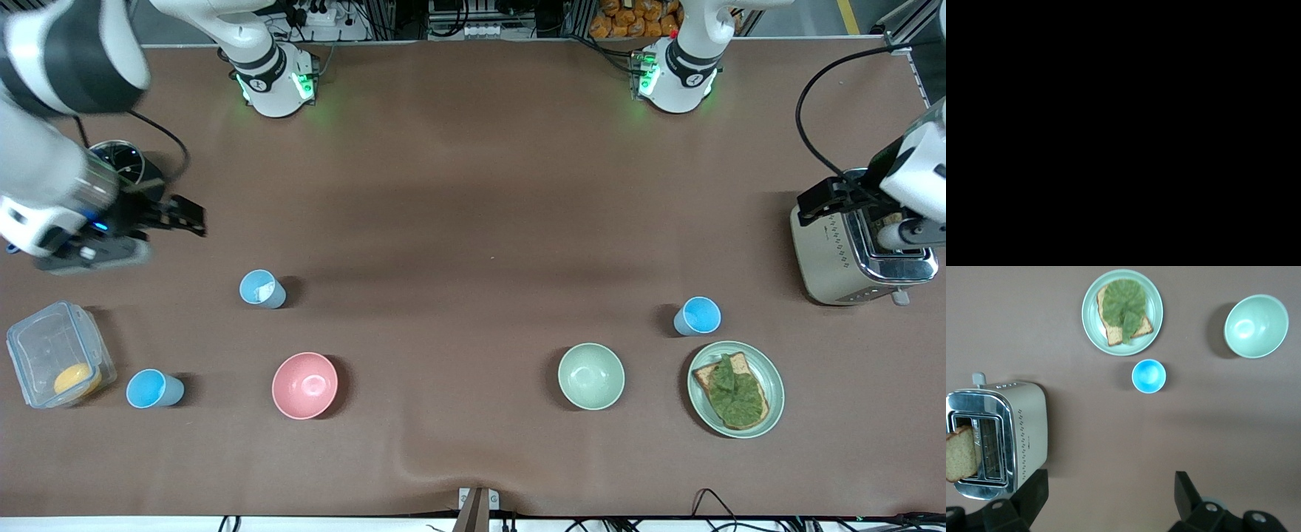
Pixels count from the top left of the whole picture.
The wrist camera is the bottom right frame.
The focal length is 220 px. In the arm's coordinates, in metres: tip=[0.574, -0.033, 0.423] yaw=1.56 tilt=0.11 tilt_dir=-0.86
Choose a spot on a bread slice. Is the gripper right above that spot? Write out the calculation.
Bread slice: pixel (960, 453)
Where the gripper would land: (1134, 399)
Error right in the picture ≈ -0.351 m
Error up in the picture ≈ -0.083 m
Picture right, in the arm's axes = (cos(yaw), sin(yaw)) = (cos(1.56), sin(1.56)) = (0.011, 1.000)
Picture up, in the arm's axes = (-sin(yaw), cos(yaw)) = (-1.000, 0.011)
Move = error right × picture right + error up × picture up = -0.351 × (0.011, 1.000) + (-0.083) × (-1.000, 0.011) = (0.079, -0.352) m
Target = tip + move = (0.574, -0.033) + (0.079, -0.352) = (0.653, -0.385) m
Length of the move = √(0.079² + (-0.352)²) = 0.361 m
Lined up (within 0.02 m)? 0.361 ≥ 0.02, so no
